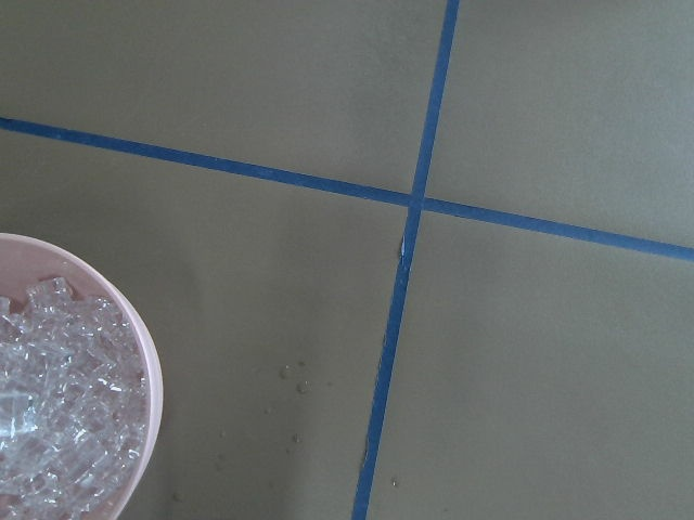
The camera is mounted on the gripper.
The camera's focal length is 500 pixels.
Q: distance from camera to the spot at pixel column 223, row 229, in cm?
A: 39.1cm
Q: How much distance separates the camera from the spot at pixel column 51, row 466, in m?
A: 0.311m
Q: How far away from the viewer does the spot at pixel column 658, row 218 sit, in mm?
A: 395mm
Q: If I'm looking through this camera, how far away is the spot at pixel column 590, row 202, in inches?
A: 15.6in
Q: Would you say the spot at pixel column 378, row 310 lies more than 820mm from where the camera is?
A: no
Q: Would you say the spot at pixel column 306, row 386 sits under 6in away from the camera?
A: no
